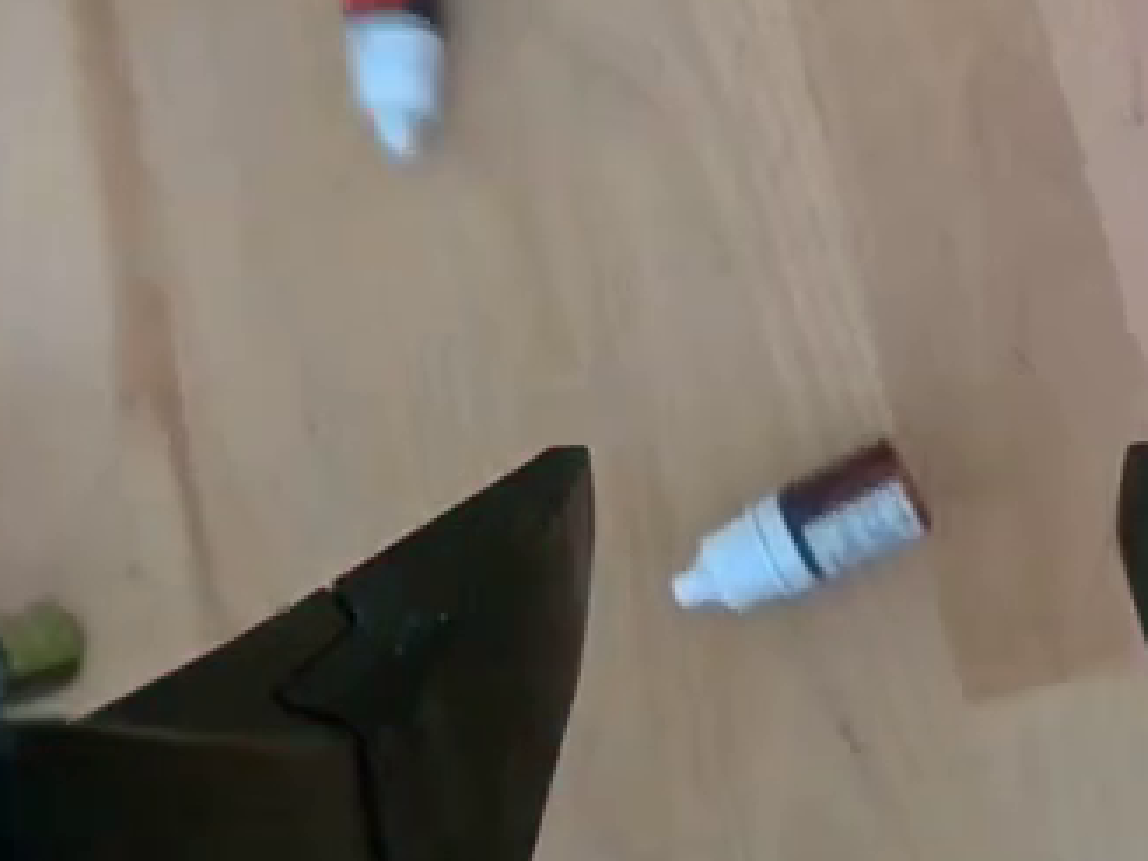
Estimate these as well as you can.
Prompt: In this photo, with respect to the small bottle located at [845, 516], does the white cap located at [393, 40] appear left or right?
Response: left

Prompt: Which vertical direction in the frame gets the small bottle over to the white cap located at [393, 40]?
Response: up

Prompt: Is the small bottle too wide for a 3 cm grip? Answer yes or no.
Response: No.

